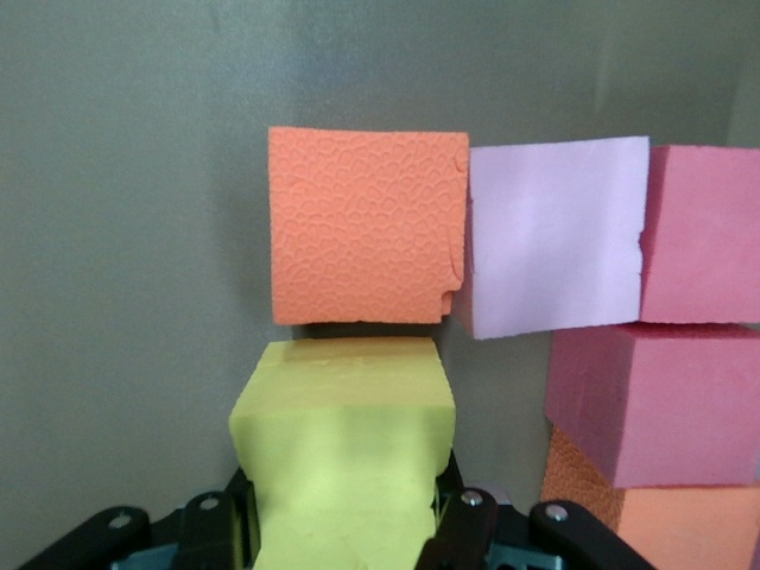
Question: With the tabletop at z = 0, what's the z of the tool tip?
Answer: 5 centimetres

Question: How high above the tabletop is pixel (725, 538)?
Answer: 6 centimetres

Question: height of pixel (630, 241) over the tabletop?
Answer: 7 centimetres

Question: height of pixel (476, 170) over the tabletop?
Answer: 6 centimetres

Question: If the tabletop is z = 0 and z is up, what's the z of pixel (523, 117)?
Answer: 0 centimetres

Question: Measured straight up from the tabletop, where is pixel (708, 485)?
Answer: 6 centimetres

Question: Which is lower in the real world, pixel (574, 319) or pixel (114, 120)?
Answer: pixel (114, 120)

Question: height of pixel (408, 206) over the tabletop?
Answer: 6 centimetres

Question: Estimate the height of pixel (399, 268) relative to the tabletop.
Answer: 6 centimetres

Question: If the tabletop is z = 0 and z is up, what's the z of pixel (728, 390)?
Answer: 6 centimetres

